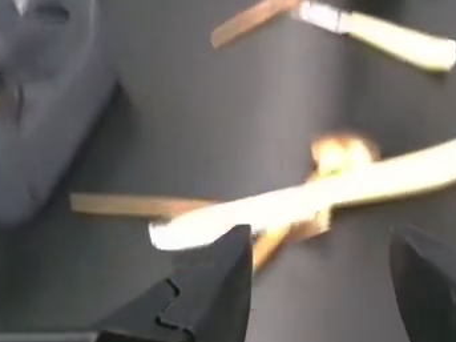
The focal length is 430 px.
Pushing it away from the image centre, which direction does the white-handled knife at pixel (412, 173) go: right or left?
Right.
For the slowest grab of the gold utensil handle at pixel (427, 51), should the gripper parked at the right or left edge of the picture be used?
Left.
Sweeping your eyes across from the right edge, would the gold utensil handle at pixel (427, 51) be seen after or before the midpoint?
Before.
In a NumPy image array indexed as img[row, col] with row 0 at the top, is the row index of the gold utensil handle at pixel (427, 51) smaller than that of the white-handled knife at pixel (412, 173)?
Yes.
